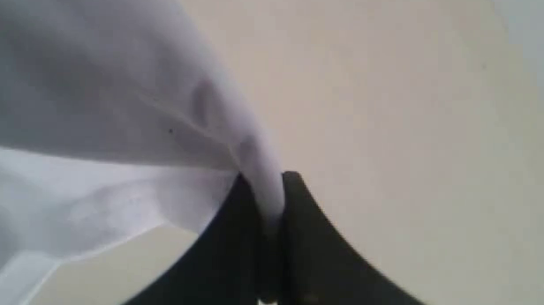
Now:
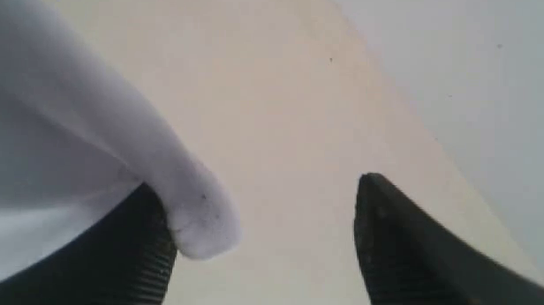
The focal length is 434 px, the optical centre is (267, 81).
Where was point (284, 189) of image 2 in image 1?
[419, 172]
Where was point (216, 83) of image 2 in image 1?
[374, 68]
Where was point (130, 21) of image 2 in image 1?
[315, 8]
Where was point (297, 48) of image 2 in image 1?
[450, 48]
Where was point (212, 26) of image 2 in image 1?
[377, 20]
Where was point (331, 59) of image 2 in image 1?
[482, 63]
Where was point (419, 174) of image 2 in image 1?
out of view
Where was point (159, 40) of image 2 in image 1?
[334, 26]
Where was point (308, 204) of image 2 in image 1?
[439, 189]
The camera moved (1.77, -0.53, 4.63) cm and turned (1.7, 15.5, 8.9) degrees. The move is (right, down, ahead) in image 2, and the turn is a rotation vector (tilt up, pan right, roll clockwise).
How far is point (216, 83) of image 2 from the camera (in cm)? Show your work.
Same point in image 1: (374, 68)
Lens distortion: small
Without the rotation = (374, 68) rotated by (-1.7, -15.5, -8.9) degrees = (253, 74)
Shift in x = 253 − 216 = 37 px
Pixels from centre = 253 − 267 = -14 px
Depth = (focal length × move right − pixels from centre × move ahead) / shift = (434 × 1.77 − (-14) × 4.63) / 37 = (768.18 − (-64.82)) / 37 = 833 / 37 = 22.5 cm
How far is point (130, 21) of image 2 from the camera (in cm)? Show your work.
Same point in image 1: (315, 8)
Lens distortion: small
Without the rotation = (315, 8) rotated by (-1.7, -15.5, -8.9) degrees = (186, 23)
Shift in x = 186 − 130 = 56 px
Pixels from centre = 186 − 267 = -81 px
Depth = (focal length × move right − pixels from centre × move ahead) / shift = (434 × 1.77 − (-81) × 4.63) / 56 = (768.18 − (-375.03)) / 56 = 1143.21 / 56 = 20.4 cm
